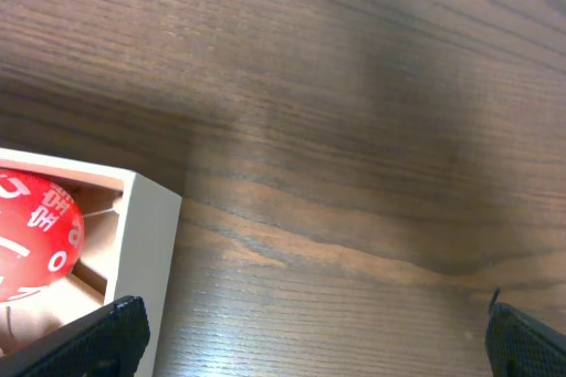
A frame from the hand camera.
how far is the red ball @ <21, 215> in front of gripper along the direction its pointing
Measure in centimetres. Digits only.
6.3
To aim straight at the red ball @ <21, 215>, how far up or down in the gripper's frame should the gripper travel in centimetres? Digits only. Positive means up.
+0.1
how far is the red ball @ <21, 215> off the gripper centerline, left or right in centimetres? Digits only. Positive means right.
-12.5
